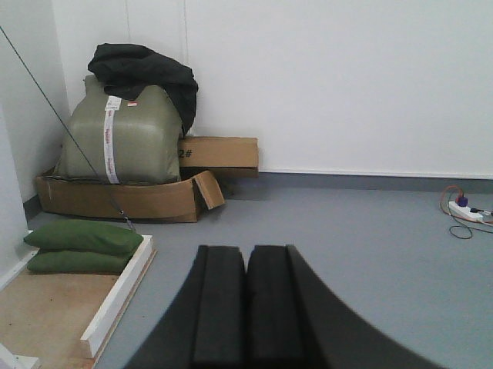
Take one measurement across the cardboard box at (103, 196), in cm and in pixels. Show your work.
Physical size ≈ 97.4 cm
Edge pixels: (39, 196), (223, 196)
Size in the image = 223 − 39 = 184 px
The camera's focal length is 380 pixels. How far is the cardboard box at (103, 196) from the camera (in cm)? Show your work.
Distance from the camera = focal length × physical size ÷ size in the image = 380 × 97.4 ÷ 184 = 201.2 cm
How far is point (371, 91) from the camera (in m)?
2.25
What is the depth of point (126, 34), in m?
2.25
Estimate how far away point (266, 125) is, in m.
2.37
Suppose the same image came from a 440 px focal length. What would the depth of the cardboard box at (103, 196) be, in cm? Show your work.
Distance from the camera = focal length × physical size ÷ size in the image = 440 × 97.4 ÷ 184 = 232.9 cm
